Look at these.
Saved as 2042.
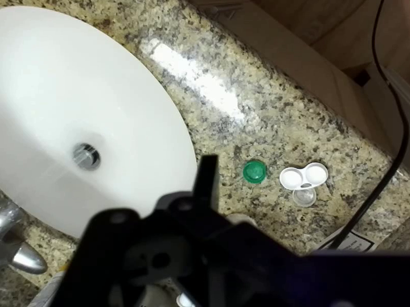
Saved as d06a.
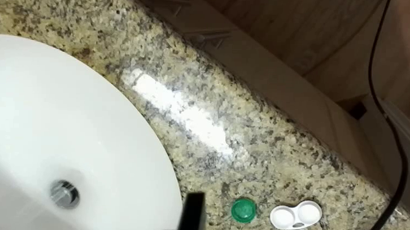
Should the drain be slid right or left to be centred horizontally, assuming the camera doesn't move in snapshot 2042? right
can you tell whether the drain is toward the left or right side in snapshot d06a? left
